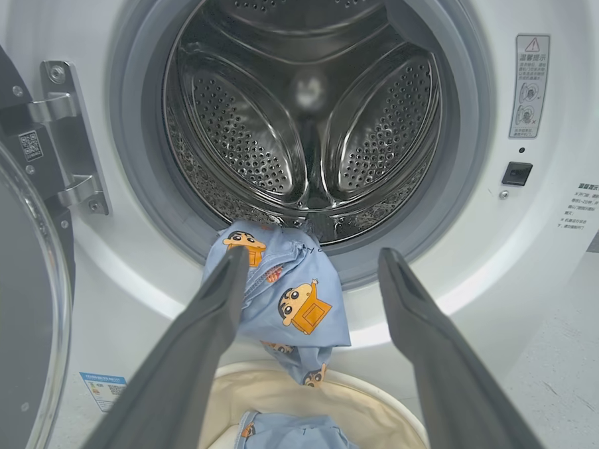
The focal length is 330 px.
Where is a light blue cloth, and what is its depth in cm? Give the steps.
Location: (294, 316)
Endpoints: (246, 336), (320, 247)
Span in the image = sqrt((320 - 246)**2 + (336 - 247)**2) = 116 px
True span ~ 12.3 cm
Depth = focal length * true span / span in the image = 330 * 12.3 / 116 = 35.0 cm
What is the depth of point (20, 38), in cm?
23.1
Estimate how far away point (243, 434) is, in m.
0.395
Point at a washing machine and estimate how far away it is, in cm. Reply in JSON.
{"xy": [150, 73], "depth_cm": 25.7}
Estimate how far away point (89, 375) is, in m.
0.429
